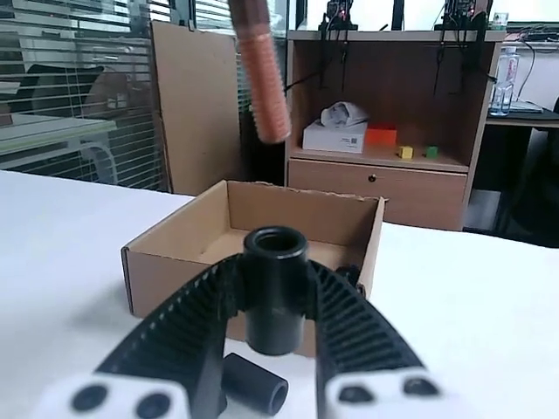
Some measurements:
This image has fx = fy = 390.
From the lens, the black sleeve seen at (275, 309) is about 11.7cm away.
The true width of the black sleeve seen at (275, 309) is 1.8cm.
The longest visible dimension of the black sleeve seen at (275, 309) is 4.0cm.
